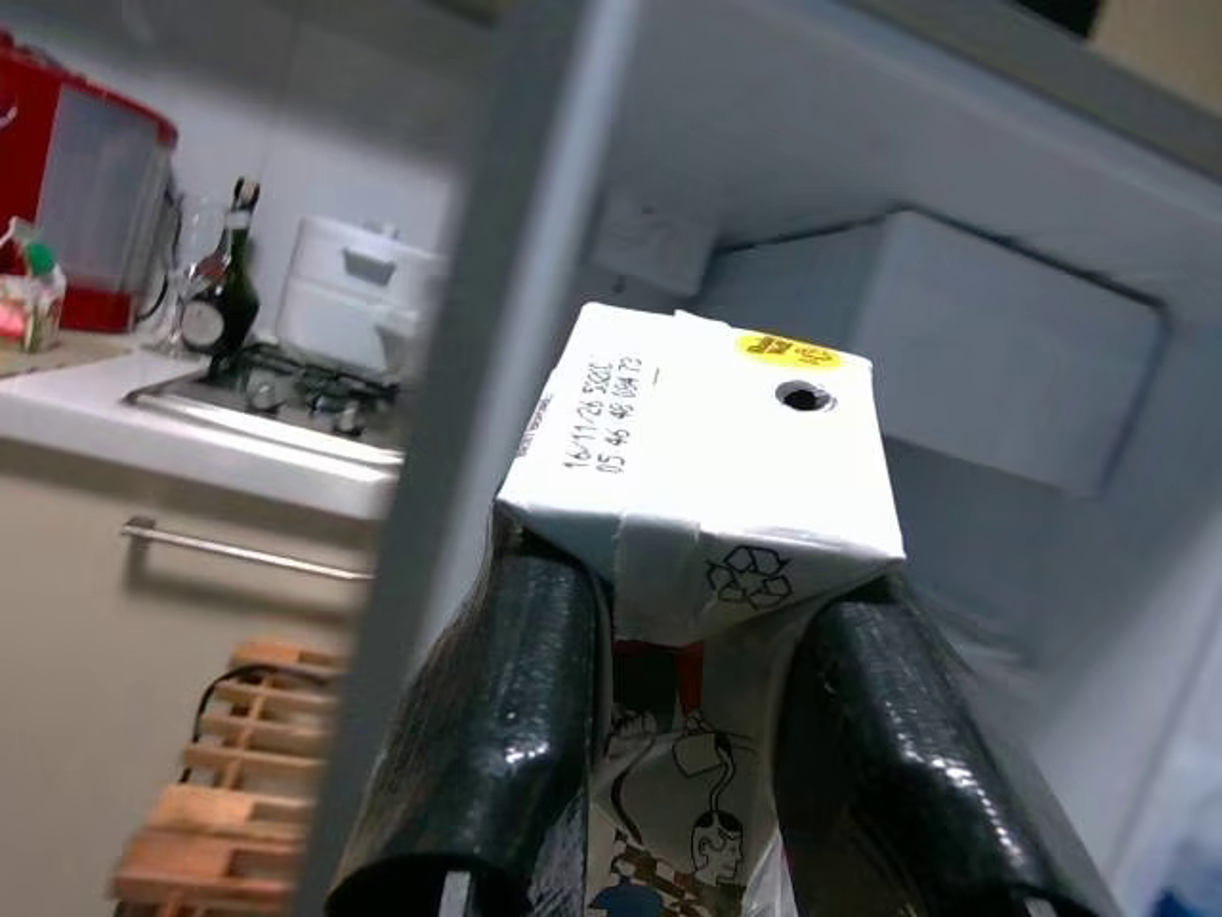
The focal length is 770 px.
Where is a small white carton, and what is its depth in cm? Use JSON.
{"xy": [701, 459], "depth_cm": 7.6}
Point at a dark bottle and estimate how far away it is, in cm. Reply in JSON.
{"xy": [218, 314], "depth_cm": 98.6}
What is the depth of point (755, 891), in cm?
9.1
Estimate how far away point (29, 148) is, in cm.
84.5
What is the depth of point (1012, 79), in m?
0.265
